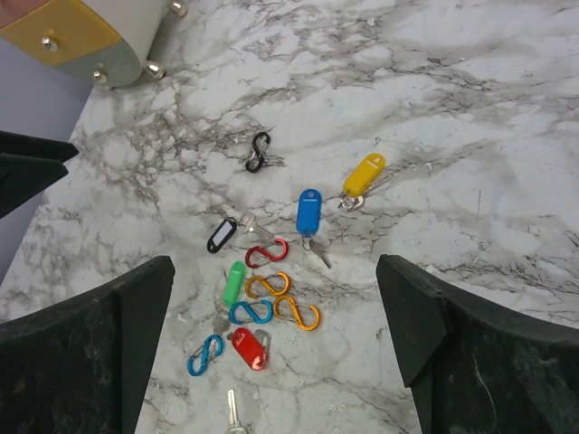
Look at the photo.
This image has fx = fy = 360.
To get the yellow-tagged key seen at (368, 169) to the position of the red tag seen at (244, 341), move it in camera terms 11.7 centimeters to the left, 16.5 centimeters down and 1.3 centimeters forward.
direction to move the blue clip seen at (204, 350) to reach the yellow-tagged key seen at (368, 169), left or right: right
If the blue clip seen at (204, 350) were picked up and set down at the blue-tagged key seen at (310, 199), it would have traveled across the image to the right.
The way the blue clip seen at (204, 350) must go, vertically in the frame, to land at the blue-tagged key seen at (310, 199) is up.
